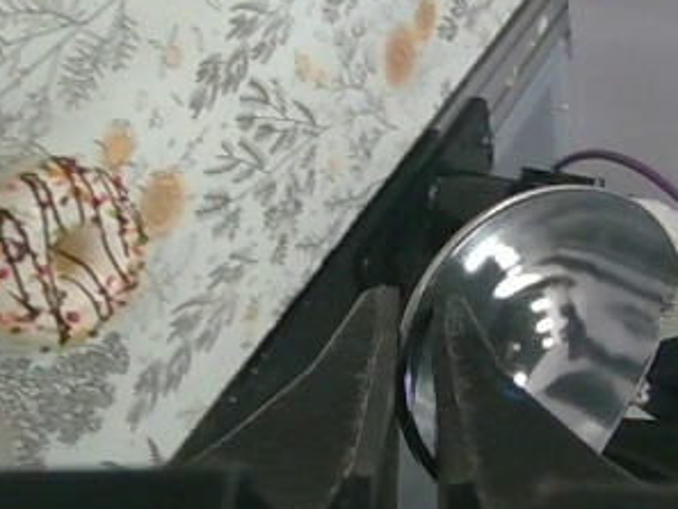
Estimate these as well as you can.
How far off is the point at column 325, row 320 from whoever took this picture? Use a full sentence.
=> Measured from the camera, the point at column 325, row 320 is 55.1 cm away.
How far off is the point at column 574, row 67 from whoever took this picture? Use a full sentence.
=> Measured from the camera, the point at column 574, row 67 is 84.3 cm away.
How far off is the point at column 615, row 325 from whoever took this picture? Use a full sentence.
=> Measured from the camera, the point at column 615, row 325 is 20.2 cm away.
How far off is the point at column 633, row 332 from whoever took this picture? Use a full sentence.
=> Measured from the camera, the point at column 633, row 332 is 20.3 cm away.
How far off is the point at column 160, row 220 from whoever took this picture? Use a full sentence.
=> Measured from the camera, the point at column 160, row 220 is 40.5 cm away.
How far off is the point at column 44, row 277 from whoever took this picture? Use a full sentence.
=> Measured from the camera, the point at column 44, row 277 is 31.4 cm away.
